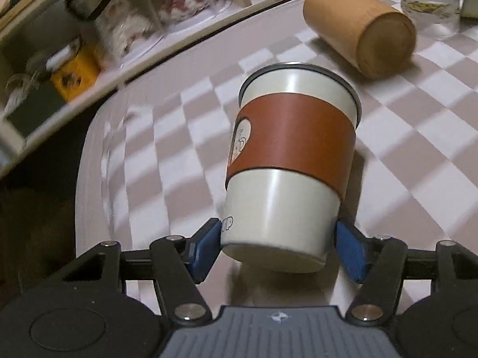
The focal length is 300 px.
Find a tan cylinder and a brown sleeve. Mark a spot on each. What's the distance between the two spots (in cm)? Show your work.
Tan cylinder: pixel (374, 36), depth ≈ 23.1 cm
Brown sleeve: pixel (298, 132), depth ≈ 13.3 cm
Offset in the image plane ≈ 11.4 cm
Depth offset = 23.1 - 13.3 = 9.8 cm
Total distance = √(offset in the image plane² + depth offset²) = √(11.4² + 9.8²) = 15.0 cm
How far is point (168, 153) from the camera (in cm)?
27.2
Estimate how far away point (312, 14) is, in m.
0.296
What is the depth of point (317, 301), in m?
0.152
